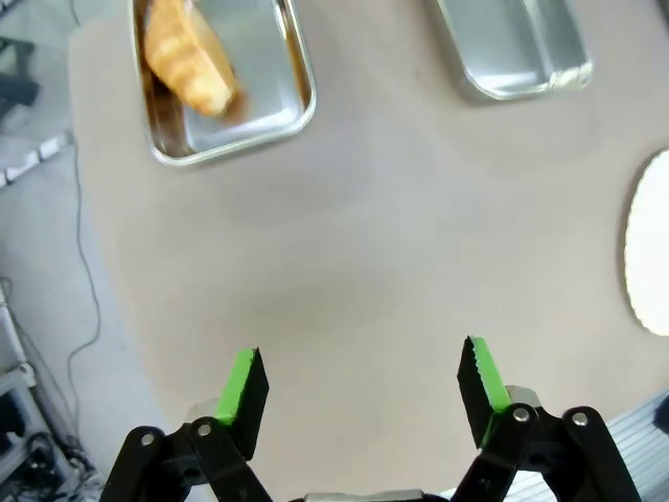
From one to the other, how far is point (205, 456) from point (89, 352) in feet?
4.939

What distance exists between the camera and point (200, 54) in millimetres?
224

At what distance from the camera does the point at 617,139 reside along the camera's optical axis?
0.995 ft

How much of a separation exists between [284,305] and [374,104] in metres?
0.188

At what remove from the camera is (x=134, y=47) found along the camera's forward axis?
0.764 ft

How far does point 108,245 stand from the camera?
1.025ft

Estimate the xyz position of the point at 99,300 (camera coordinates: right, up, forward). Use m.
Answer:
(-0.860, -0.161, 1.202)

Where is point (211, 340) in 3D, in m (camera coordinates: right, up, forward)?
(-0.112, -0.076, 0.327)

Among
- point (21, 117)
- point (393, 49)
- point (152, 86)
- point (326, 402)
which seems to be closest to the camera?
point (152, 86)

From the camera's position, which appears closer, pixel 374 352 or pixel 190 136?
pixel 190 136

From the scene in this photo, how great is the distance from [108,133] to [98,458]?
167.4cm

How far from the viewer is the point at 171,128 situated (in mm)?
280

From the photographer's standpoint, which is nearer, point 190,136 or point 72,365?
point 190,136

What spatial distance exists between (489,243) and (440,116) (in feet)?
0.389

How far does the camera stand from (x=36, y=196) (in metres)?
1.135

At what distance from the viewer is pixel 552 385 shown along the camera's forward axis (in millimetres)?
342

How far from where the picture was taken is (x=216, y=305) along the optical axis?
322mm

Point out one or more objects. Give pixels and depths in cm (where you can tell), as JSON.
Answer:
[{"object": "container", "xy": [297, 105]}, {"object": "bread", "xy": [189, 58], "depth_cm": 22.3}]
